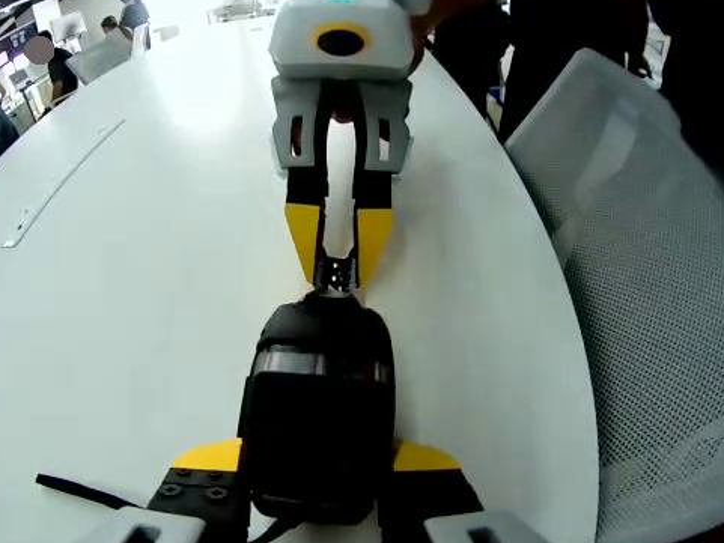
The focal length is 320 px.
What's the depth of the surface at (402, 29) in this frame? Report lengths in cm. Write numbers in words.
Thirteen centimetres.
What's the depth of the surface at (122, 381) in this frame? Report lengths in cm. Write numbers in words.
Fifteen centimetres.
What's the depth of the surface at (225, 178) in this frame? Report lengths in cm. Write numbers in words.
Twenty-seven centimetres.
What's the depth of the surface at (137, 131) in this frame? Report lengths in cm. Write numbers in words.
Thirty-five centimetres.
